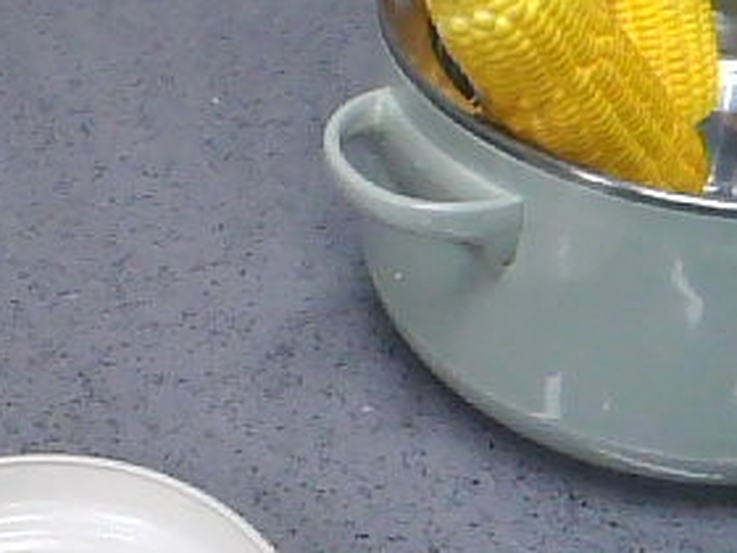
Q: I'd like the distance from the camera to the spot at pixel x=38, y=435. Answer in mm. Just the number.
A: 476
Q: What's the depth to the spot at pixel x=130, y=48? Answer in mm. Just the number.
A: 675
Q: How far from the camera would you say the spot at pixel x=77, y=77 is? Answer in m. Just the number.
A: 0.654
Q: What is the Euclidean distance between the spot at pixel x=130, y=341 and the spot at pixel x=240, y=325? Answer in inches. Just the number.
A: 1.7
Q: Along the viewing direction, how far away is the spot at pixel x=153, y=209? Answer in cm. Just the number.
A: 57.7
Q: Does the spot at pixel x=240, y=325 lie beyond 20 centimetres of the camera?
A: yes
